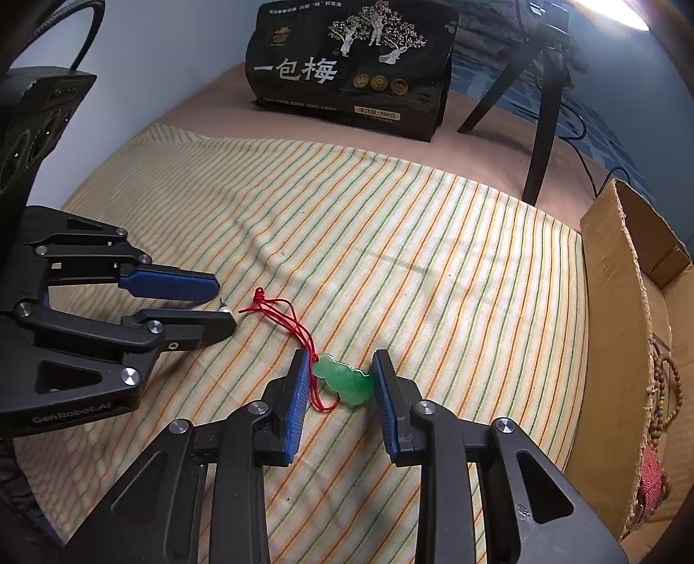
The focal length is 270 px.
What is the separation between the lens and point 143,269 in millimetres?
107

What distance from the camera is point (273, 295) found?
142mm

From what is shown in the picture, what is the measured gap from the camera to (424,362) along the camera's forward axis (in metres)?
0.121

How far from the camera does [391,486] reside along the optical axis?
0.093 meters

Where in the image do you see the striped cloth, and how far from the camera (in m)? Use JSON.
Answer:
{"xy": [390, 242], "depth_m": 0.157}

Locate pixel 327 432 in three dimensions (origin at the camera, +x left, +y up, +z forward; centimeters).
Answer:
(0.6, -6.5, 10.7)

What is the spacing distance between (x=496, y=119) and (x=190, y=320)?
41.5cm

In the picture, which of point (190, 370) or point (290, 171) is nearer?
point (190, 370)

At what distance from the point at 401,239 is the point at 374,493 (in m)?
0.140

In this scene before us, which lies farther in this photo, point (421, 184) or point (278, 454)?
point (421, 184)

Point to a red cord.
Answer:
[282,314]

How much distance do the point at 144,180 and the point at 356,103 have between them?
234mm

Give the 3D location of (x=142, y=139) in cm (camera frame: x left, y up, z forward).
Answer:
(29.1, 21.7, 26.3)

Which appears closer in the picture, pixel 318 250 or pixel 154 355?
pixel 154 355

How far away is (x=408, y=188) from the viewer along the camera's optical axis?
0.182 meters

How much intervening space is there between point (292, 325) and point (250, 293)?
3.3 centimetres

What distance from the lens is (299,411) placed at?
0.278ft

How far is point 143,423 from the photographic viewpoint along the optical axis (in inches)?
4.16

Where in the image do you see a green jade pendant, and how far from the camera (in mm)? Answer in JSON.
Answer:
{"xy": [344, 381], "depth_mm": 115}

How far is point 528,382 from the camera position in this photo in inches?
4.37
